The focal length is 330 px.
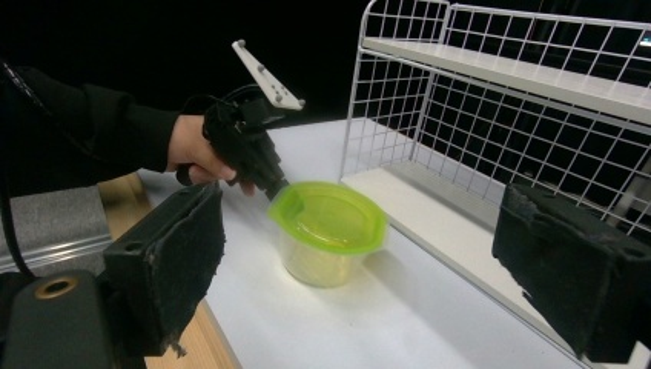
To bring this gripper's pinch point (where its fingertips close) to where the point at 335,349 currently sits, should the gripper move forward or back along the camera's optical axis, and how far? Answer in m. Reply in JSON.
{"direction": "forward", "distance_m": 0.146}

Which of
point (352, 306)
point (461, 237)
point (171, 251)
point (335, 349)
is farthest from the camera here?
point (461, 237)

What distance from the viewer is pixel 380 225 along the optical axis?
12.63 inches

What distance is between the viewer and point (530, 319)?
0.30 metres

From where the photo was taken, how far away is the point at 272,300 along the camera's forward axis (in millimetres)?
294

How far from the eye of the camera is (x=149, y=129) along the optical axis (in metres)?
0.33

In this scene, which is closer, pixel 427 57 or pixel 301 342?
pixel 301 342

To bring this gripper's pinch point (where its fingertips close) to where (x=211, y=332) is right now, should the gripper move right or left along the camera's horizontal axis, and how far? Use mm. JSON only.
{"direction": "left", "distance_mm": 98}

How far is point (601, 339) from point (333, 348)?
0.740 feet

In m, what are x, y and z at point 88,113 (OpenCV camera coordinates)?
(-0.225, -0.067, 0.315)

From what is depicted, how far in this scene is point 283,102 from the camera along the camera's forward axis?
31.7 cm

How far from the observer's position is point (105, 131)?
319 millimetres

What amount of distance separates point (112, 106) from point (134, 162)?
5.7 centimetres

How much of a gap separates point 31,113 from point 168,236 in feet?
1.10

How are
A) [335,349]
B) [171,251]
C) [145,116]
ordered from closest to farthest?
[171,251], [335,349], [145,116]

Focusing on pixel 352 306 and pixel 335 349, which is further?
pixel 352 306

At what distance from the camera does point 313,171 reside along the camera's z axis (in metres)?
0.51

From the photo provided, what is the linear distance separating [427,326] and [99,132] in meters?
0.35

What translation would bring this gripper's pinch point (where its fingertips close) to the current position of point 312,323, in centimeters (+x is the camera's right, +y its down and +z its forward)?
(-1.9, 11.0, 16.5)

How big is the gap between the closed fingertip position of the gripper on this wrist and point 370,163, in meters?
0.46

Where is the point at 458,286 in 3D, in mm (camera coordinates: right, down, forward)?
(133, 103, 333)

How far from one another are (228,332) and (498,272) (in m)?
0.27

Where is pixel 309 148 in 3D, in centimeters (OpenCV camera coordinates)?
(-2.7, -6.2, 58.7)

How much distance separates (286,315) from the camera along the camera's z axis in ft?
0.92

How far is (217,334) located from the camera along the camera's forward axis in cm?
25.9

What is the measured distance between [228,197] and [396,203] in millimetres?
218
